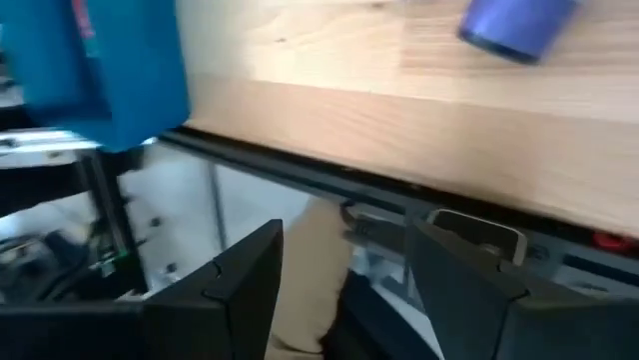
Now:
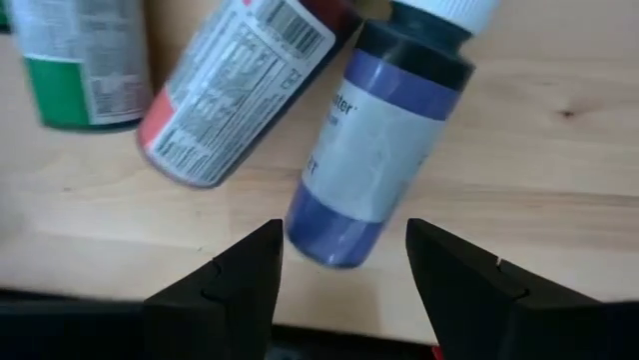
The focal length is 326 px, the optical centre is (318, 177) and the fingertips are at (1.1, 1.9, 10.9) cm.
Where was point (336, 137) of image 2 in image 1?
out of view
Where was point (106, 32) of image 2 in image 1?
out of view
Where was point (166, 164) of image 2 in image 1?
out of view
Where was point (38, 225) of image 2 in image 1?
[257, 75]
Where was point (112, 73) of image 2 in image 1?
out of view
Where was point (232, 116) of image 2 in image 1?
out of view
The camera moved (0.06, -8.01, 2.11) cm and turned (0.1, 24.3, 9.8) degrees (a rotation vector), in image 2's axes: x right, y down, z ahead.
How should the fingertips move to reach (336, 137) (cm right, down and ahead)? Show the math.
In image 1: out of view, so can't triangulate
Estimated depth ≈ 9.1 cm
Right of the camera = (x − centre x) × depth ÷ focal length = (336 − 318) × 9.1 ÷ 326 = 0.5 cm
Down from the camera = (y − centre y) × depth ÷ focal length = (137 − 177) × 9.1 ÷ 326 = -1.1 cm
From the fingertips = (right, down, depth) − fingertips = (0.5, -1.1, 9.1) − (1.1, 1.9, 10.9) = (-0.6, -3.0, -1.8) cm
Between the fingers? no
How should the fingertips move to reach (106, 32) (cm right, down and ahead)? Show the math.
In image 1: out of view, so can't triangulate
Estimated depth ≈ 9.5 cm
Right of the camera = (x − centre x) × depth ÷ focal length = (106 − 318) × 9.5 ÷ 326 = -6.2 cm
Down from the camera = (y − centre y) × depth ÷ focal length = (32 − 177) × 9.5 ÷ 326 = -4.2 cm
From the fingertips = (right, down, depth) − fingertips = (-6.2, -4.2, 9.5) − (1.1, 1.9, 10.9) = (-7.3, -6.1, -1.4) cm
Between the fingers? no
